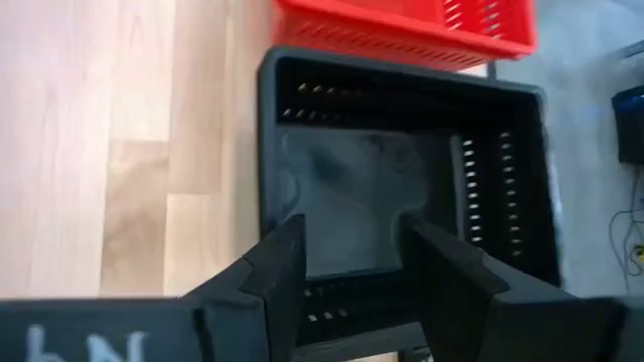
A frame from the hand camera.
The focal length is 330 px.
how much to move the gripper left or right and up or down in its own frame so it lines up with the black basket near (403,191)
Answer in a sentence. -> The sideways and vertical offset from the gripper's axis to the black basket near (403,191) is 71 millimeters to the right and 69 millimeters down.
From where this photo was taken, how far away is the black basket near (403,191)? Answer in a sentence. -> The photo places the black basket near (403,191) at a depth of 329 millimeters.
